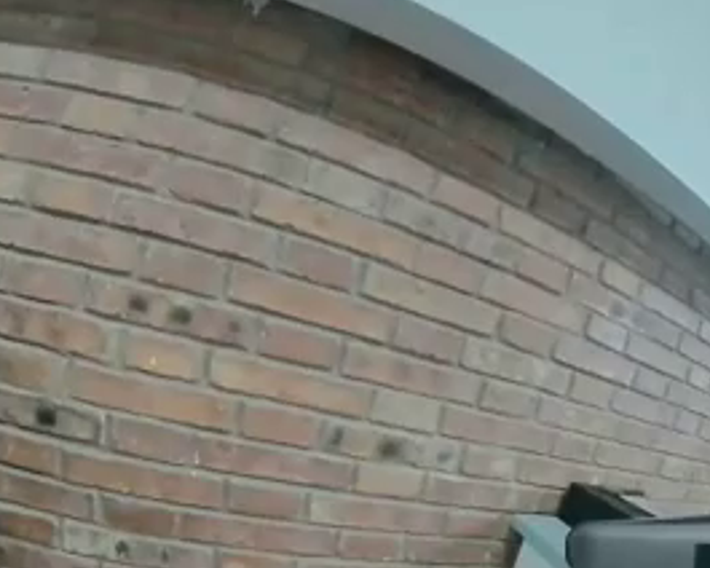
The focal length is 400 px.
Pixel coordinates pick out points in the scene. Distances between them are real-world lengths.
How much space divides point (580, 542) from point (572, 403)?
0.624 meters

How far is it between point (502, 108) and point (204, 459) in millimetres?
729

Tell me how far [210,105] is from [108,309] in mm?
308

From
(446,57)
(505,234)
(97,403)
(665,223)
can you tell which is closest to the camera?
(97,403)

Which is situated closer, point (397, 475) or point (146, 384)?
point (146, 384)

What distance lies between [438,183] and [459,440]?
419 millimetres

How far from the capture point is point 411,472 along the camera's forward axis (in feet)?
1.946

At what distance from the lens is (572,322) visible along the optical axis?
672 mm

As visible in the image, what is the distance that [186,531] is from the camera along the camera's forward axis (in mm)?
522

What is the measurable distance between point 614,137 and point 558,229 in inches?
7.20

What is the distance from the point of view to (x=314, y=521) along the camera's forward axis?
55.7cm

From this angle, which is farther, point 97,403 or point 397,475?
point 397,475

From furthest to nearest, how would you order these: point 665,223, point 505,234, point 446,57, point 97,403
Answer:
point 665,223 → point 505,234 → point 446,57 → point 97,403

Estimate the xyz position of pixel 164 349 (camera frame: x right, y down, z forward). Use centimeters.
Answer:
(-26.2, 8.0, 54.5)

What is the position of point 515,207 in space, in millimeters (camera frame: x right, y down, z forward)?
(265, -138, 662)

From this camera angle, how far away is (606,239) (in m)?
0.700

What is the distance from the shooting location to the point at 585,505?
1.912 feet

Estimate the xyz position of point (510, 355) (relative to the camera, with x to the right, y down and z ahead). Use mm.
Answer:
(261, 114, 643)

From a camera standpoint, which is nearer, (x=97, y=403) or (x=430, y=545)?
(x=97, y=403)

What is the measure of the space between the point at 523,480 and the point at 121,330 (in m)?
0.699

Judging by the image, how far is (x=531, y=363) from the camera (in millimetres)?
649

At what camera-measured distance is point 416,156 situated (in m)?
0.633

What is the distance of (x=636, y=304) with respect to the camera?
707 mm
